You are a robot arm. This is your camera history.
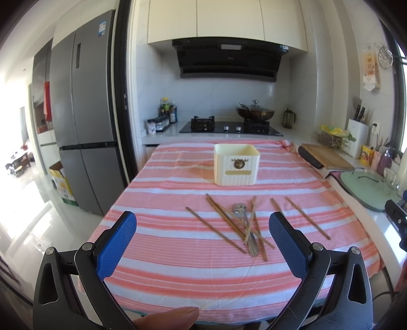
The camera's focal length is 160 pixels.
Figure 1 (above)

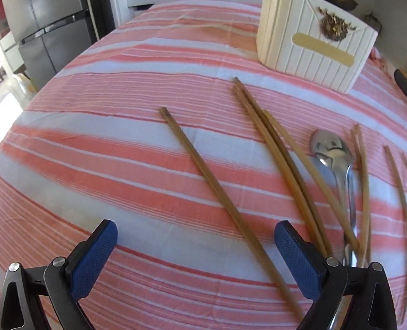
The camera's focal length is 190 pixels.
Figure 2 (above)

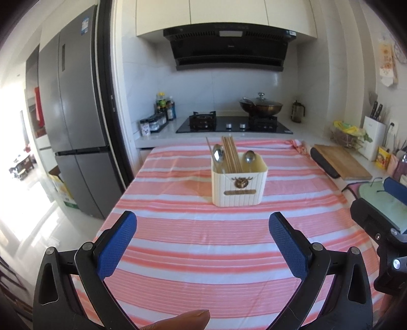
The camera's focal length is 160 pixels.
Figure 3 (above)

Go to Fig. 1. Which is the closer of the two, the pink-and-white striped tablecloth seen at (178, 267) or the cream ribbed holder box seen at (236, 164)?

The pink-and-white striped tablecloth

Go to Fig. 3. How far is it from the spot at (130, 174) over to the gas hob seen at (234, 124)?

Around 784 mm

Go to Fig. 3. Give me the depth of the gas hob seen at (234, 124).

Around 1057 mm

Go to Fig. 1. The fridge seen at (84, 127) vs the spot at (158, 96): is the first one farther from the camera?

No

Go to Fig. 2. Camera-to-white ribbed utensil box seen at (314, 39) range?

Around 163 mm

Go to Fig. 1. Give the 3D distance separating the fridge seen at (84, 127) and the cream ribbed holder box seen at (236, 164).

Around 1165 mm

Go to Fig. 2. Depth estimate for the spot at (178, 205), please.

Around 123 mm

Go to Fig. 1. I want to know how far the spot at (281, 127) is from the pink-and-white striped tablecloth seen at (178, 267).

Around 1449 mm

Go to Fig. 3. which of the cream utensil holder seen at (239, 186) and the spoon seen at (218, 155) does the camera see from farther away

The spoon

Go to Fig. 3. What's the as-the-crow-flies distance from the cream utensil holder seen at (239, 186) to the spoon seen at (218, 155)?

Around 131 mm

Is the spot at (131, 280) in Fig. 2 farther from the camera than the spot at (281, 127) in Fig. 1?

No

